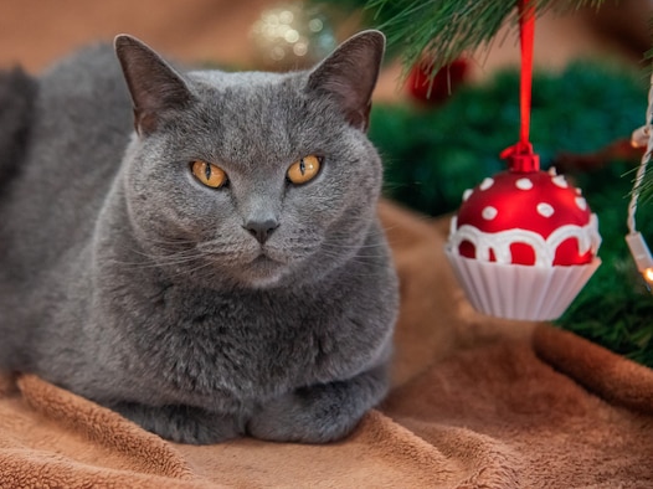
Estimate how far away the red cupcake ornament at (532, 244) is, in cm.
99.0
